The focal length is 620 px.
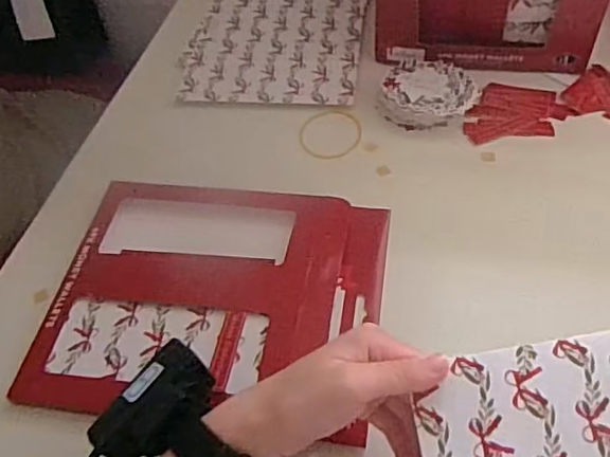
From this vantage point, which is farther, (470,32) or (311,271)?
(470,32)

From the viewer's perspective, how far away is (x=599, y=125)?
1.772 feet

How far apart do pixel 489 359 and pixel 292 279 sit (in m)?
0.161

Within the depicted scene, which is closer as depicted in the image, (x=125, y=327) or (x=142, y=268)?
(x=125, y=327)

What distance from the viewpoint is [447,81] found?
0.554 metres

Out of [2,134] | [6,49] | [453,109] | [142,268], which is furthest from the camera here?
[6,49]

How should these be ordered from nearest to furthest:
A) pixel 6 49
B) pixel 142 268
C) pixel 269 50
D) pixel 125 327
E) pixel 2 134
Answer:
pixel 125 327 → pixel 142 268 → pixel 269 50 → pixel 2 134 → pixel 6 49

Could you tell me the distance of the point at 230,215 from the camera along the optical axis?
492 millimetres

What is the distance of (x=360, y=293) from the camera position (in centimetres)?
44.5

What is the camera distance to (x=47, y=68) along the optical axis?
916mm

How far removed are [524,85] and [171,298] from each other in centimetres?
38.1

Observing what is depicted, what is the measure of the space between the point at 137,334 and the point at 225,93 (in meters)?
0.271

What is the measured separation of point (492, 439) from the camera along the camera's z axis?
11.95 inches

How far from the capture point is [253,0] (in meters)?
0.701

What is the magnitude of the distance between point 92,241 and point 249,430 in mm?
239

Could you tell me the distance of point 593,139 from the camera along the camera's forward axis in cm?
53.2

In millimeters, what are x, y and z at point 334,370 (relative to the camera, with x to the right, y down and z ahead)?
(14, 70, 304)

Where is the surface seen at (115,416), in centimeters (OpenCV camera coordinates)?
(-10.1, 10.1, 32.9)

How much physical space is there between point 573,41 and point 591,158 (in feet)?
0.397

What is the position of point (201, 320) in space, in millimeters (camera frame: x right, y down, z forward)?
(-72, 64, 427)

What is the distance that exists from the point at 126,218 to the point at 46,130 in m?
0.373

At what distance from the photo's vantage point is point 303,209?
47.9 centimetres

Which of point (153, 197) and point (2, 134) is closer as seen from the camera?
point (153, 197)
